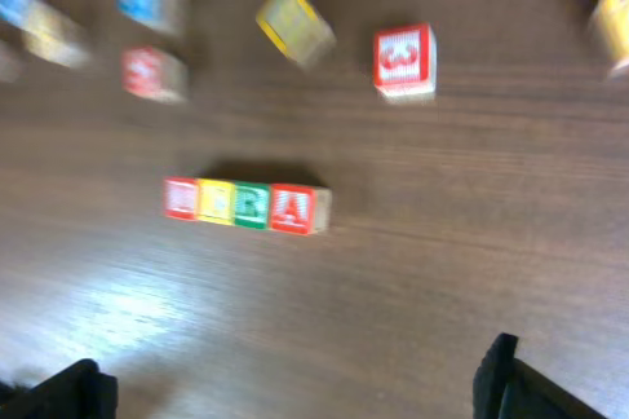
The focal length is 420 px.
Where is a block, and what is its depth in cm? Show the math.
Location: (300, 202)
Endpoints: (271, 207), (328, 212)
Span in the image = √((328 − 271)² + (212 − 207)²) = 57 px
Physical span ≈ 3.9 cm
Distance from the camera = focal length × physical span / span in the image = 420 × 3.9 / 57 = 28.7 cm
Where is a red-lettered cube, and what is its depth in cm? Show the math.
Location: (180, 186)
Endpoints: (181, 177), (181, 219)
Span in the image = 219 − 177 = 42 px
Physical span ≈ 3.1 cm
Distance from the camera = focal length × physical span / span in the image = 420 × 3.1 / 42 = 31.0 cm
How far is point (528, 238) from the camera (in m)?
0.238
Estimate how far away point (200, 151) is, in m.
0.340
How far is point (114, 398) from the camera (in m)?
0.099
